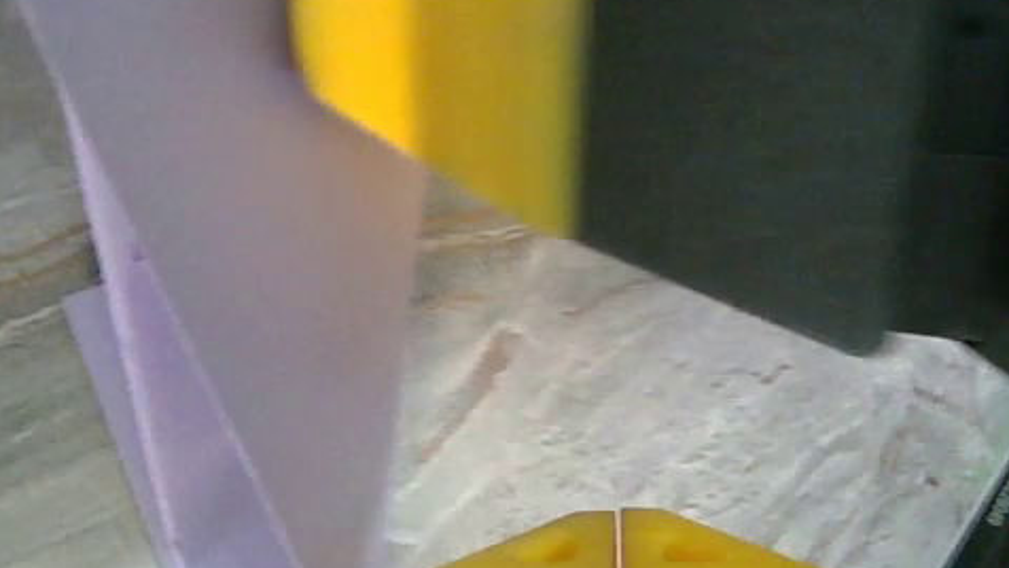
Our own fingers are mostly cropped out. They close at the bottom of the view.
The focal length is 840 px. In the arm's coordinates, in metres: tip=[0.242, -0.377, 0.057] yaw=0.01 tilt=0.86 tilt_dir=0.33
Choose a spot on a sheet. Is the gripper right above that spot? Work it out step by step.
Sheet: at (210, 155)
Spot straight below the gripper: (405, 446)
Gap right in the picture ≈ -0.025 m
Gap up in the picture ≈ 0.044 m
Picture right, in the arm's axes = (cos(yaw), sin(yaw)) = (cos(0.01), sin(0.01)) = (1.000, 0.010)
Picture up, in the arm's axes = (-sin(yaw), cos(yaw)) = (-0.010, 1.000)
Move = gap right · picture right + gap up · picture up = -0.025 · (1.000, 0.010) + 0.044 · (-0.010, 1.000) = (-0.025, 0.044) m
Target = tip + move = (0.242, -0.377) + (-0.025, 0.044) = (0.217, -0.333) m
Distance to move = √((-0.025)² + 0.044²) = 0.051 m
Lined up (within 0.02 m)? 0.051 ≥ 0.02, so no
